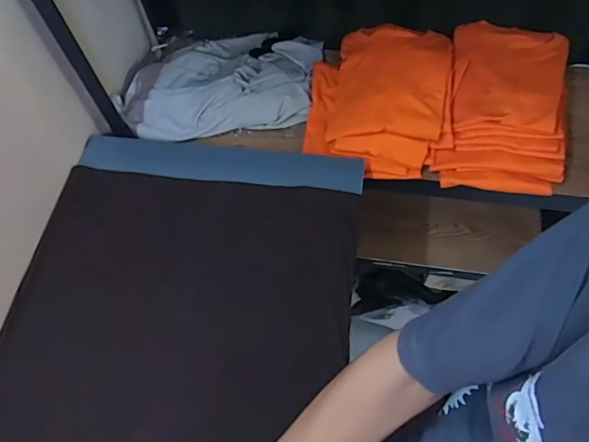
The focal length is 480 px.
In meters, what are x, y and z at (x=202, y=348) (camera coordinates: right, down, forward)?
(-0.159, 0.221, 0.828)

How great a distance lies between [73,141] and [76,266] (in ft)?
0.73

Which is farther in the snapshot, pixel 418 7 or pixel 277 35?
pixel 277 35

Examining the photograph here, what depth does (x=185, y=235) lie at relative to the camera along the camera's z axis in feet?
2.73

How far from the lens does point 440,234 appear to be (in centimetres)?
123.8

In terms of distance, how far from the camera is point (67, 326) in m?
0.77

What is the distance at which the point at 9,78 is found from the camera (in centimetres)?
71.4

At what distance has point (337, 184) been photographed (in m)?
0.80

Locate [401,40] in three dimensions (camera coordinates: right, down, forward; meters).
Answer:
(0.200, -0.339, 0.899)

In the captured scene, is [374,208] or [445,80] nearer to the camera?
[445,80]

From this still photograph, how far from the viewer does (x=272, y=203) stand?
2.715ft

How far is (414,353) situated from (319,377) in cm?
46.6

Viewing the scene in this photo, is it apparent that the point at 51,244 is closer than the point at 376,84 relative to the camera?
Yes

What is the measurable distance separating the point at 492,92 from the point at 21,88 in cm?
75.9

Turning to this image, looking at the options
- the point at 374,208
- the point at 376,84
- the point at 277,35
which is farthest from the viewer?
the point at 374,208

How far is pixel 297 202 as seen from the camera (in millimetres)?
824

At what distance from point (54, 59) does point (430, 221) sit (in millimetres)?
930

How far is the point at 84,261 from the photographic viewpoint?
31.35 inches

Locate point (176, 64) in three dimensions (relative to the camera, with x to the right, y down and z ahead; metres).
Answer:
(-0.247, -0.329, 1.009)

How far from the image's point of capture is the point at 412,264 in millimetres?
1199

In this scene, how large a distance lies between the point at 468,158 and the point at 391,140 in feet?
0.44

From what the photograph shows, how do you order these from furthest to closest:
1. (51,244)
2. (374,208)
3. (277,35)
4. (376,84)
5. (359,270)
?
(359,270), (374,208), (277,35), (376,84), (51,244)

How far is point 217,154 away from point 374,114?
28.6 cm
